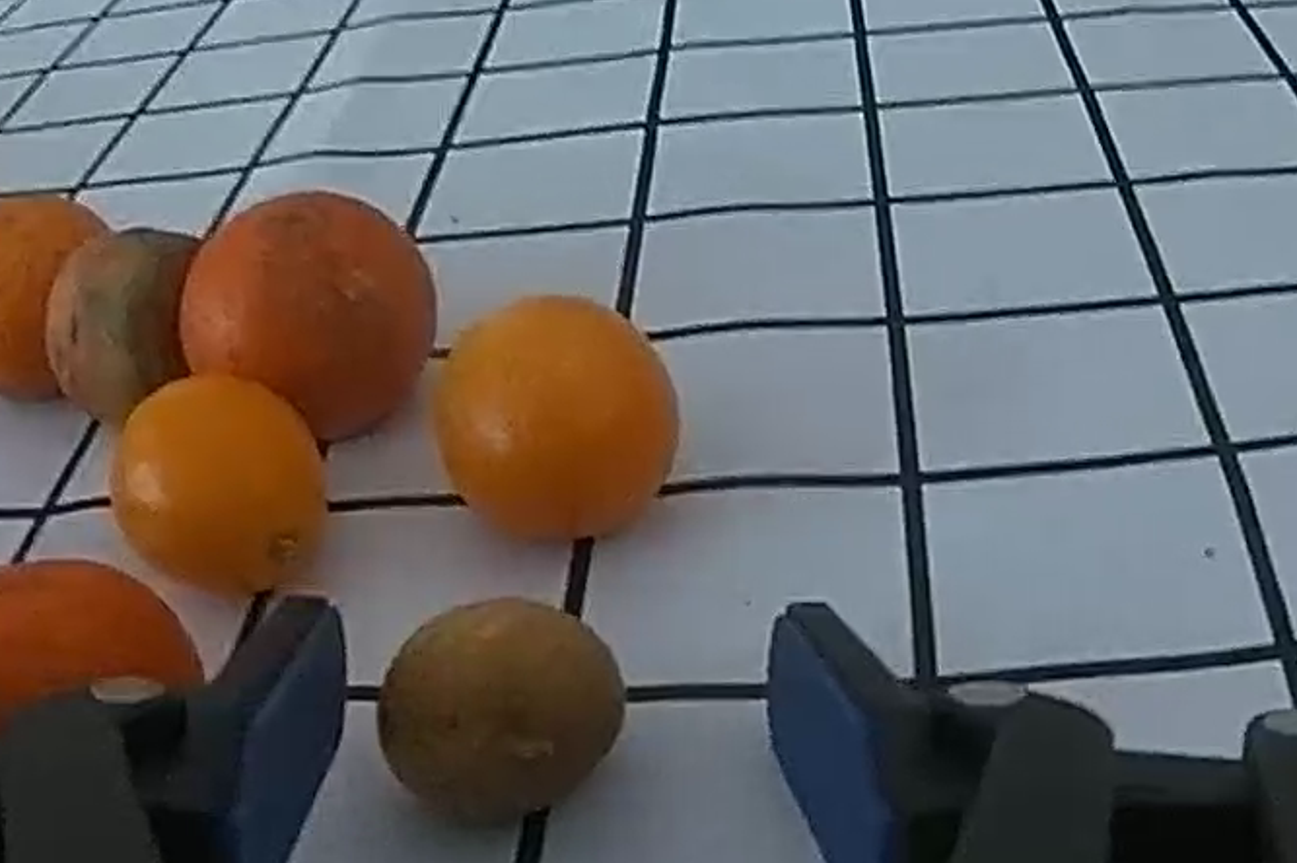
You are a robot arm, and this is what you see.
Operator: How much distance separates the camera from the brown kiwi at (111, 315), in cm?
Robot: About 23.4 centimeters
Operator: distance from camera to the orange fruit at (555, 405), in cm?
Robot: About 19.5 centimeters
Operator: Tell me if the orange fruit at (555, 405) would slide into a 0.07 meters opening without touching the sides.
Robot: Yes
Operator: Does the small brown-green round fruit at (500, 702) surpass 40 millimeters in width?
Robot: No
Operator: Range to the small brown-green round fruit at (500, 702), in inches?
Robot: About 6.1 inches
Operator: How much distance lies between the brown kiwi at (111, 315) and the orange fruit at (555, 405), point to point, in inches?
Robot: About 3.3 inches
